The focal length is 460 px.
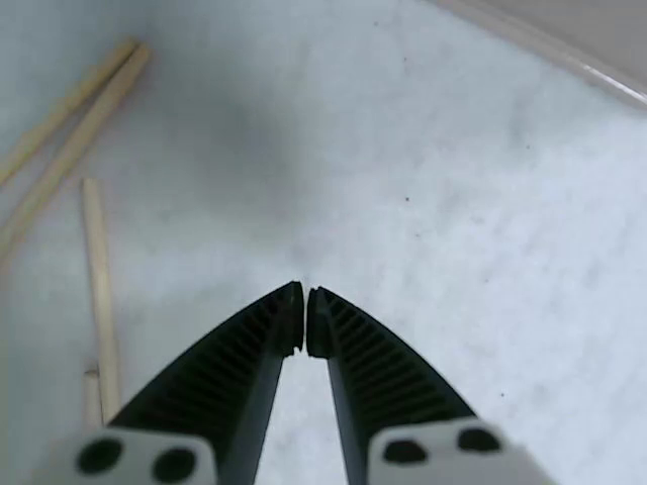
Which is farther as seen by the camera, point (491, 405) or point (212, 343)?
point (491, 405)

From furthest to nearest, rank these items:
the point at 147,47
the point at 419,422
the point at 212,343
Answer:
the point at 147,47 > the point at 212,343 > the point at 419,422

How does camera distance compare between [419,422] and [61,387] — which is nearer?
[419,422]

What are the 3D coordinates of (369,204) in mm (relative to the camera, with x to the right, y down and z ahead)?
(17, -10, 152)

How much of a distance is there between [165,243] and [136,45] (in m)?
0.064

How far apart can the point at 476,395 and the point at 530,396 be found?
19 mm

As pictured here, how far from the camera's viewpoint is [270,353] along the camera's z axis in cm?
10.4

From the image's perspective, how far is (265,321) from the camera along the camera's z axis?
0.115 m

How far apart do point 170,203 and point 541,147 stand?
0.123m

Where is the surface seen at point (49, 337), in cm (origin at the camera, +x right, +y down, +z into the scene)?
(-9.4, 3.6, 16.1)

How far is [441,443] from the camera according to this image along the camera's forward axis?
0.073 m

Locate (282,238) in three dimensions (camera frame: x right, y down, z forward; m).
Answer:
(-0.012, 0.001, 0.155)

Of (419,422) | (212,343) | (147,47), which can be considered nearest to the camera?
(419,422)

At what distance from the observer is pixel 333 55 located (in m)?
0.146

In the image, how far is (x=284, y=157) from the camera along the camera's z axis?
0.151 metres

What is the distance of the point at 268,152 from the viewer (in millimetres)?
150

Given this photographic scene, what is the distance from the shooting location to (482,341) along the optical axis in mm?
159

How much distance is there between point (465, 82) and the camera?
14.6 cm

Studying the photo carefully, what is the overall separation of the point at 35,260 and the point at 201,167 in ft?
0.215

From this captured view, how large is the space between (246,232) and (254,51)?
0.058 meters

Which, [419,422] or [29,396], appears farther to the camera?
[29,396]

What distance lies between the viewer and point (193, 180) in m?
0.152
